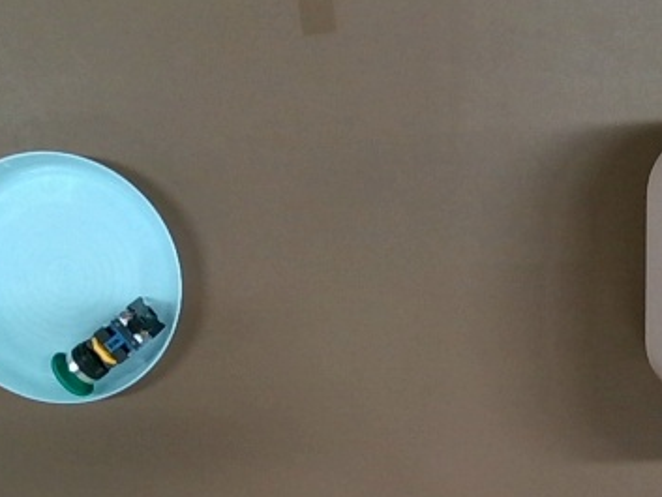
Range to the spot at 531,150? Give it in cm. 52.6 cm
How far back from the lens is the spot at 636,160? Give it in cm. 52.2 cm
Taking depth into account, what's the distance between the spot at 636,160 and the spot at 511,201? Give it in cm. 9.5 cm
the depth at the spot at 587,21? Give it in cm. 51.5 cm
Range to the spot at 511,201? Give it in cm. 53.1 cm
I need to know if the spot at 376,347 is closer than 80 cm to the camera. yes
